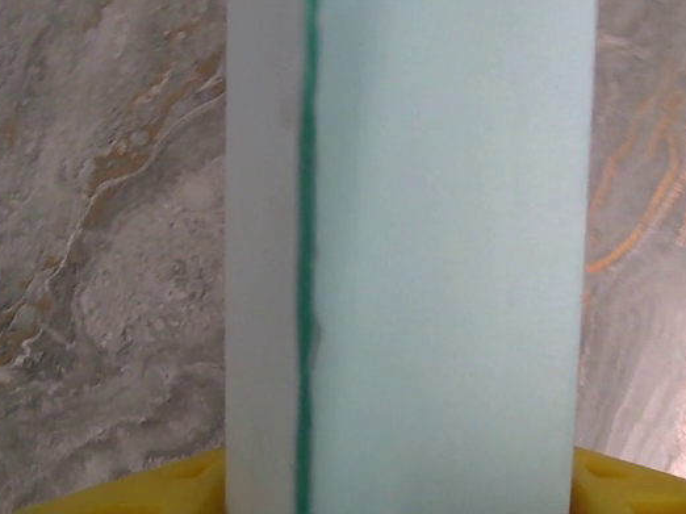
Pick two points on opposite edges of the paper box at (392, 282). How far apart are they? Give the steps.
Actual span ≈ 4.8 cm
Edges: (226, 282), (582, 282)
Span in the image = 582 - 226 = 356 px
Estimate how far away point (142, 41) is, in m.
0.176
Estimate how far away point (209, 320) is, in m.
0.178
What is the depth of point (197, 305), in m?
0.178
